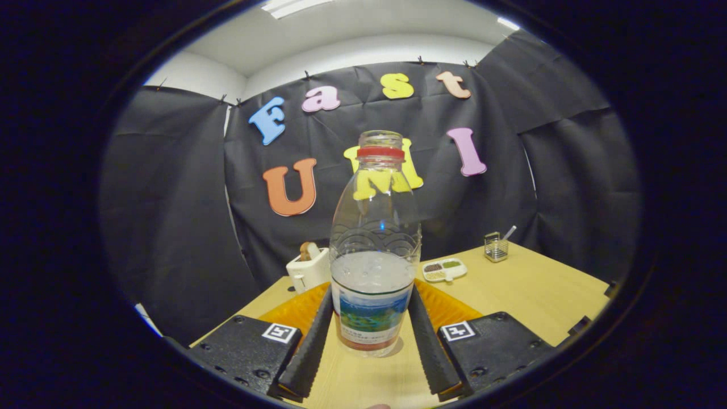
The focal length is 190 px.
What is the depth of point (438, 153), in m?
0.825
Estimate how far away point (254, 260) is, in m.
0.857
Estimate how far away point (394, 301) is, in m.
0.100
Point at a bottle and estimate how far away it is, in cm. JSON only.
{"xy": [375, 251], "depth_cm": 9.8}
